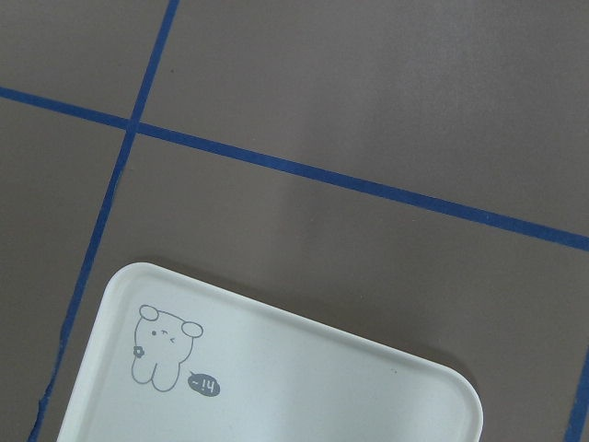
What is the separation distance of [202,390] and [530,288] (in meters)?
0.266

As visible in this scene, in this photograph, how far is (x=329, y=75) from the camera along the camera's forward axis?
357 millimetres

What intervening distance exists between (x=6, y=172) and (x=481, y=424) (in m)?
0.465

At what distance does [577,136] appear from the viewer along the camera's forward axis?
31.6cm

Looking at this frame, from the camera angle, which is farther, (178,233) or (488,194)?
(178,233)

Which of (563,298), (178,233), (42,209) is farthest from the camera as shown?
(42,209)

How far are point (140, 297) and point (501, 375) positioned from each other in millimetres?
292

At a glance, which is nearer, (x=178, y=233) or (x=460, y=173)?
(x=460, y=173)

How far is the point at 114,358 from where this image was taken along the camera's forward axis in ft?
1.186

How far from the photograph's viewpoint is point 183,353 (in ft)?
1.158

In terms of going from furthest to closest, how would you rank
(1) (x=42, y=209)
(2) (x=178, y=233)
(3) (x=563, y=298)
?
1. (1) (x=42, y=209)
2. (2) (x=178, y=233)
3. (3) (x=563, y=298)

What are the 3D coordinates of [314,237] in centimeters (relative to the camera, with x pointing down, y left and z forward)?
(1.4, -1.6, 34.6)

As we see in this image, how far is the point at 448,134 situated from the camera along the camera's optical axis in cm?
33.4

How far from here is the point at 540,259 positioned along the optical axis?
31.3cm

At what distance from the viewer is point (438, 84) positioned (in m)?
0.339

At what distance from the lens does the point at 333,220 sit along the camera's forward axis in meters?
0.344

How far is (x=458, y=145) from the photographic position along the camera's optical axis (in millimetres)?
332

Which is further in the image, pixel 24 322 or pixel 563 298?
pixel 24 322

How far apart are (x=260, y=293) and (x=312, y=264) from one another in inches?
1.92

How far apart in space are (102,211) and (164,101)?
11.4cm

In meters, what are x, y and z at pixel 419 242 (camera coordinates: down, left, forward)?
(0.018, -0.097, 0.330)

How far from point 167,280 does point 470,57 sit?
0.307 m

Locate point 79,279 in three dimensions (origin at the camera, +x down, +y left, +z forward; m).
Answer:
(0.054, 0.193, 0.381)
